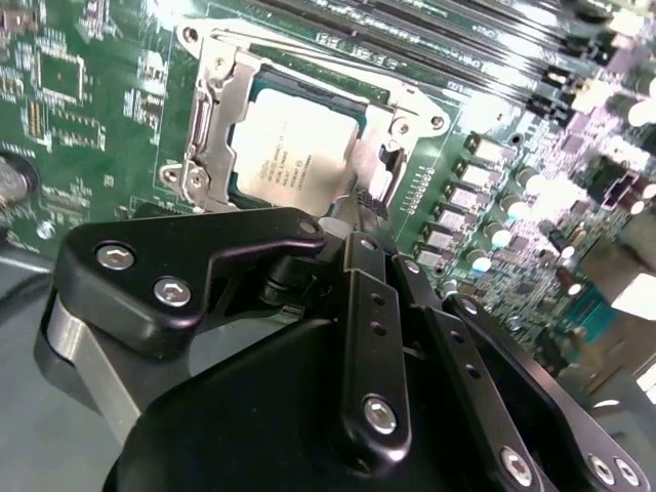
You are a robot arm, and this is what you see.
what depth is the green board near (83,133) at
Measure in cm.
16.1 cm.
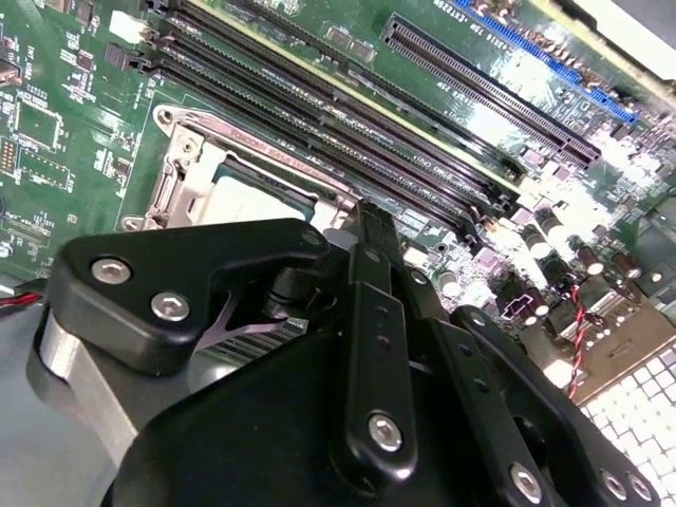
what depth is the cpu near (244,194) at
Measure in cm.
16.8 cm.
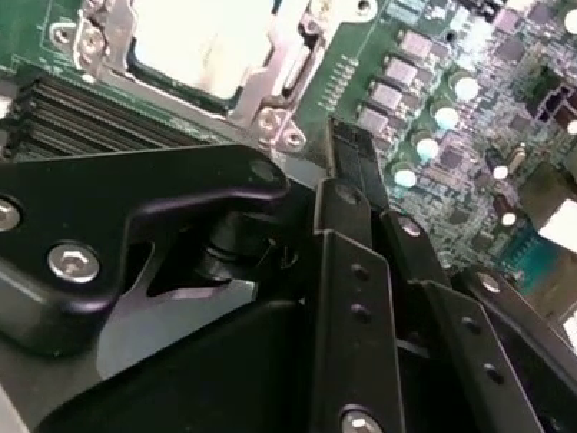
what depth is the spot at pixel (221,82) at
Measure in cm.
20.2 cm.
